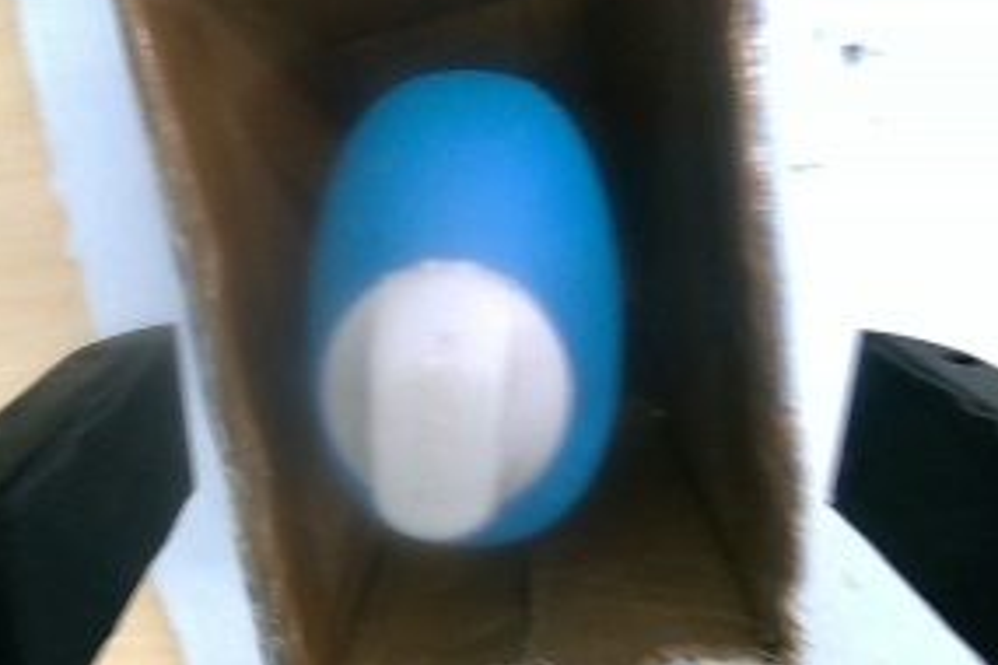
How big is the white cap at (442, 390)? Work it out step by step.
Physical size: about 3.2 cm
Edge pixels: (357, 299), (527, 481)
Apparent size = sqrt((527 - 357)^2 + (481 - 299)^2) = 249 px
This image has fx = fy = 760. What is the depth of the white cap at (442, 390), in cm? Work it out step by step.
Depth = focal length * physical size / apparent size = 760 * 3.2 / 249 = 9.8 cm
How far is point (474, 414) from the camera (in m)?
0.09
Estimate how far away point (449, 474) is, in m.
0.10
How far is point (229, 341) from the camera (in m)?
0.14
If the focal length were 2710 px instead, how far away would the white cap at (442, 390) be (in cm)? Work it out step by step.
Depth = focal length * physical size / apparent size = 2710 * 3.2 / 249 = 34.8 cm
